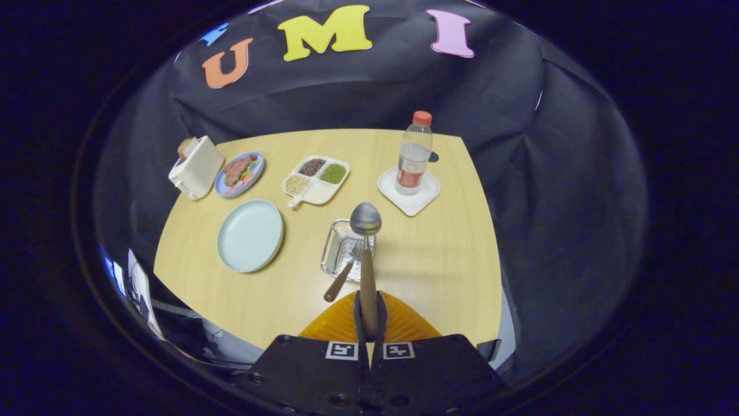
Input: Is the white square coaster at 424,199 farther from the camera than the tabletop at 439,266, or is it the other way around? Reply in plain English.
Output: Given the white square coaster at 424,199 and the tabletop at 439,266, the farther one from the lens is the white square coaster.
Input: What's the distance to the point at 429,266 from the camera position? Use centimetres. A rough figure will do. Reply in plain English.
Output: From the lens, the point at 429,266 is about 35 centimetres away.
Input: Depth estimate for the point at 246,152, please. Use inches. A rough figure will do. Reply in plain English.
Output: The camera is separated from the point at 246,152 by 21 inches.
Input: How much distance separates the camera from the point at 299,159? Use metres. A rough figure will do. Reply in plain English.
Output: The distance between the lens and the point at 299,159 is 0.54 metres.
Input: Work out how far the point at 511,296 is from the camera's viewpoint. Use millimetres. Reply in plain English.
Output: Measured from the camera, the point at 511,296 is 641 millimetres away.
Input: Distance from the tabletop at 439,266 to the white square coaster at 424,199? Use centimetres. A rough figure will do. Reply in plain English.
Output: The direct distance between the white square coaster at 424,199 and the tabletop at 439,266 works out to 18 centimetres.
